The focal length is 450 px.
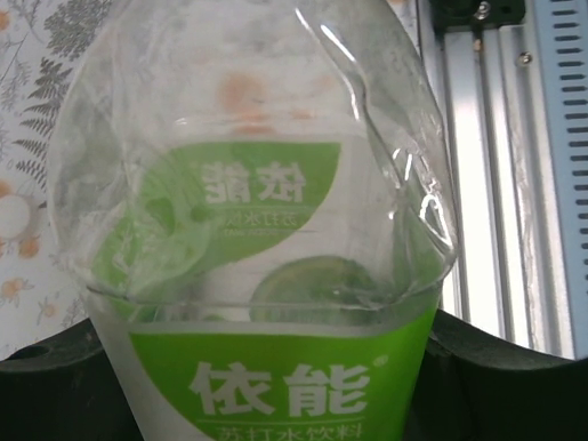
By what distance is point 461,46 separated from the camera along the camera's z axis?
0.366 metres

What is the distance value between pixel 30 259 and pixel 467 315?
1.160 feet

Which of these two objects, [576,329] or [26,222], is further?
[26,222]

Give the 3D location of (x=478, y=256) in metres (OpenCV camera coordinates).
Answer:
(0.138, 0.027, 0.339)

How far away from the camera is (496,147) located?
1.151ft

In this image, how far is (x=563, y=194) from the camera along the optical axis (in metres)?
0.341

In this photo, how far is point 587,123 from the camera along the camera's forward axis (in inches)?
13.69

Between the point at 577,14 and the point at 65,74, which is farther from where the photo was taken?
the point at 65,74

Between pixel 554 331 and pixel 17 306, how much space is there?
1.372 ft

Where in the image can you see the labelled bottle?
(256, 224)

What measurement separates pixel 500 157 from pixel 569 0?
0.471 feet

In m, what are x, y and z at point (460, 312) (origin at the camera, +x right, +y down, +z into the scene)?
(0.122, 0.067, 0.334)

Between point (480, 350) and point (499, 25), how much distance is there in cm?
36.3

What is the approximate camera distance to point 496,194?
34.5 cm

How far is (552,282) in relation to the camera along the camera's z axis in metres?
0.333

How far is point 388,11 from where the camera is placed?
0.369 meters

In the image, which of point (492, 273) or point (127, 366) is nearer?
point (127, 366)

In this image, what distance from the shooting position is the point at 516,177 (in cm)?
34.6
